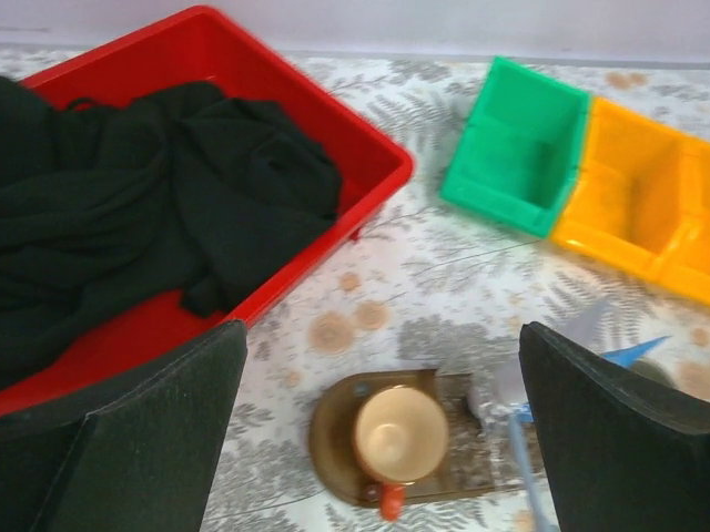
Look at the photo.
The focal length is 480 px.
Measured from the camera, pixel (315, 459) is 34.8 centimeters away.
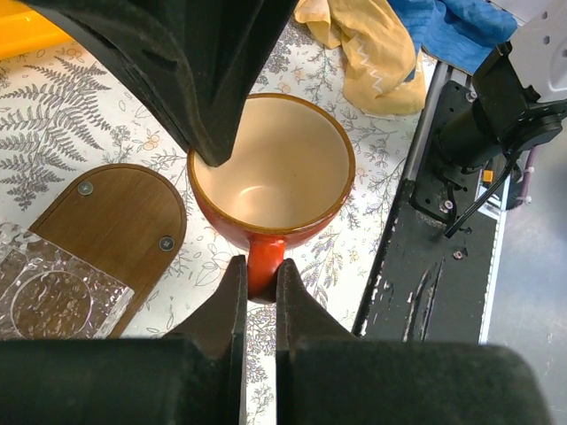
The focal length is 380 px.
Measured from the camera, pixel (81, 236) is 28.2 centimeters away.
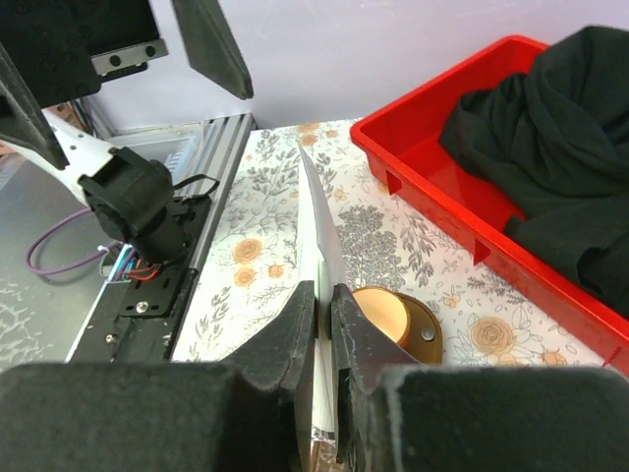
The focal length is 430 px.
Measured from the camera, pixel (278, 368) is 7.7 centimeters away.
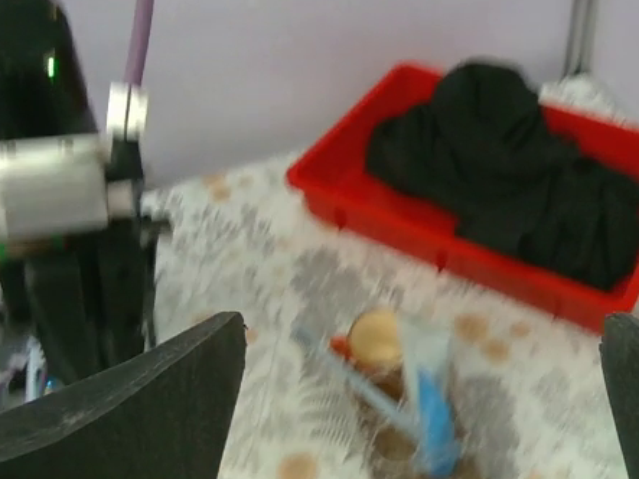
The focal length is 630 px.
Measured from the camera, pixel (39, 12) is 31.7 centimeters away.
